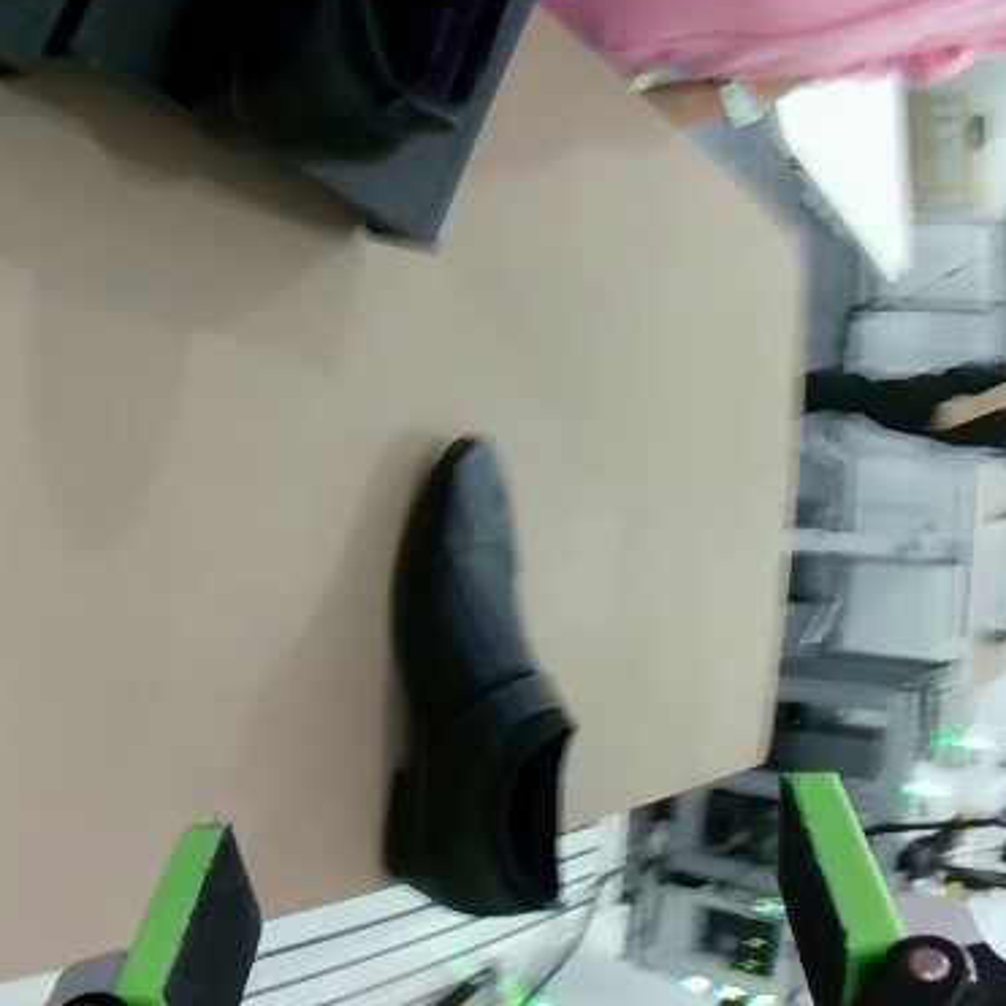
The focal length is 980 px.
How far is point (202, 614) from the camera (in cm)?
44.4
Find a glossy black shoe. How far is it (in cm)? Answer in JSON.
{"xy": [475, 801], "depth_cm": 50.9}
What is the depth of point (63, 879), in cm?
38.9
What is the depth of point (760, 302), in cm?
95.5
